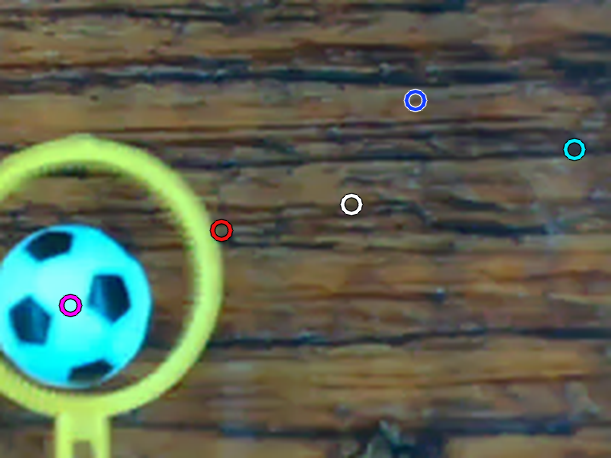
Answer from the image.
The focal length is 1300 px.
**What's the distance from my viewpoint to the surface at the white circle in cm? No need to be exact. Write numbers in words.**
Thirty-one centimetres.

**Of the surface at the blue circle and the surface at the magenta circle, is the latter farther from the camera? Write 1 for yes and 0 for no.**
0

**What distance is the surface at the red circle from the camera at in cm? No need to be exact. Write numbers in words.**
Thirty-one centimetres.

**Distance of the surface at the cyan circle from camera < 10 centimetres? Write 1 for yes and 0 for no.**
0

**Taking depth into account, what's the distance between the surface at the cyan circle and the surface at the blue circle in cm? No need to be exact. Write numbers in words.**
Four centimetres.

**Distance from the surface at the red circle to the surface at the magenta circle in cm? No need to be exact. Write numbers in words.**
Five centimetres.

